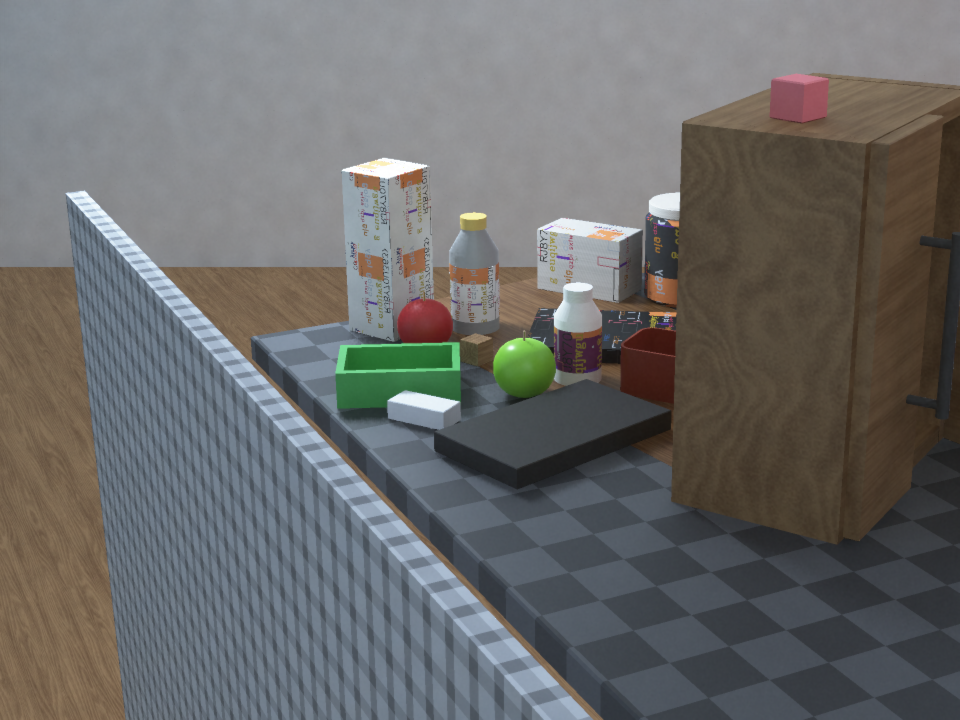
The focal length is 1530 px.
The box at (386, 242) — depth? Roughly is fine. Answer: approximately 6 feet
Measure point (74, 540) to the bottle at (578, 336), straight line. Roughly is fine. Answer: approximately 7 feet
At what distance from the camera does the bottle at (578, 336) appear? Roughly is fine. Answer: approximately 5 feet
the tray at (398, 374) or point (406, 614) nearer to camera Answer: point (406, 614)
